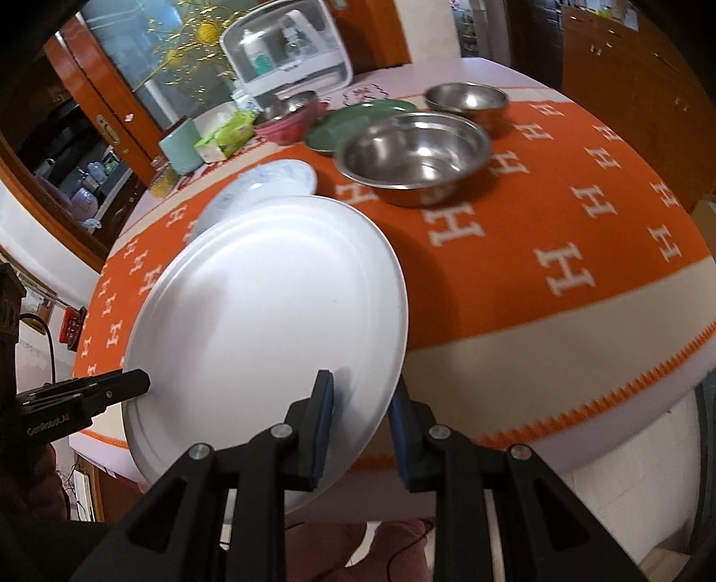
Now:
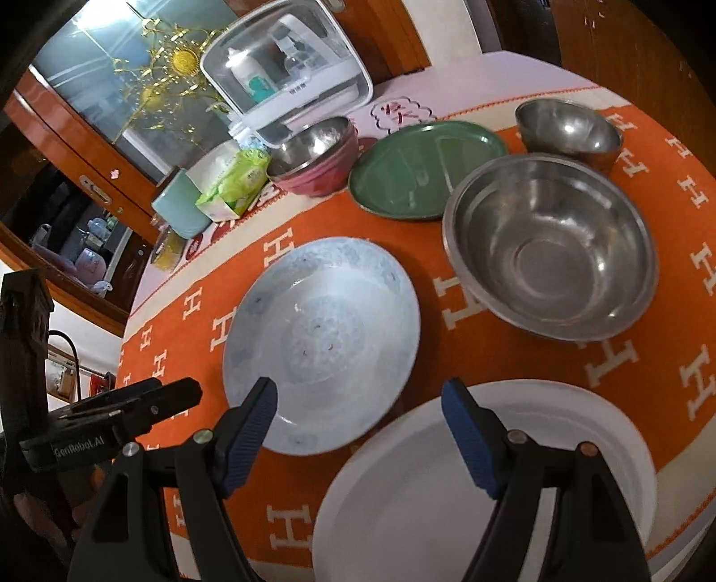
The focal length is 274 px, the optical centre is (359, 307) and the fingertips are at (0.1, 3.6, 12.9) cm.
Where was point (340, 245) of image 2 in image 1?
[283, 165]
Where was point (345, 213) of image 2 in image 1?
[299, 154]
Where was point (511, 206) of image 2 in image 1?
[394, 143]
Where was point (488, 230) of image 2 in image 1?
[374, 155]
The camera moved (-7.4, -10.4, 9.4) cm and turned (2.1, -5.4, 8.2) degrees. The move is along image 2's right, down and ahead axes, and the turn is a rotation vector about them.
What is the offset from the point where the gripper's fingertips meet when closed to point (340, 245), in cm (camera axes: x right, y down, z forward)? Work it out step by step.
Match in image 1: (283, 165)
Lens distortion: too large to triangulate
Estimated depth ≈ 22.6 cm
Right of the camera = (x − centre x) × depth ÷ focal length = (340 − 359) × 22.6 ÷ 274 = -1.6 cm
Down from the camera = (y − centre y) × depth ÷ focal length = (245 − 307) × 22.6 ÷ 274 = -5.1 cm
Offset = (right, down, depth) − fingertips = (-1.6, -5.1, 22.6) − (0.1, 3.6, 12.9) = (-1.7, -8.7, 9.7) cm
Would closing now pinch that exact spot? no
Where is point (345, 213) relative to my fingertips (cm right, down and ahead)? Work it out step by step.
Match in image 1: (299, 154)
Lens distortion: too large to triangulate
Estimated depth ≈ 28.6 cm
Right of the camera ≈ -1.5 cm
Down from the camera ≈ -10.2 cm
Offset = (right, down, depth) − fingertips = (-1.5, -10.2, 28.6) − (0.1, 3.6, 12.9) = (-1.6, -13.8, 15.7) cm
Would closing now pinch that exact spot? no
